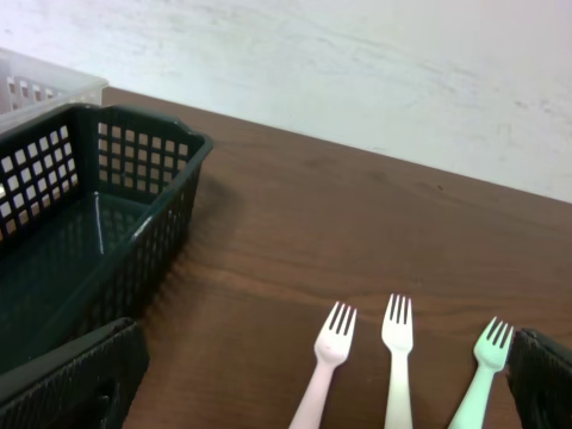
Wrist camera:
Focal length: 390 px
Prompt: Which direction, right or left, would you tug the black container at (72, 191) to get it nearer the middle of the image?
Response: Right.

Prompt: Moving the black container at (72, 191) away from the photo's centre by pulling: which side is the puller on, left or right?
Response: Left.

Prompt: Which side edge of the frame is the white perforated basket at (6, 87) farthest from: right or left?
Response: Right.

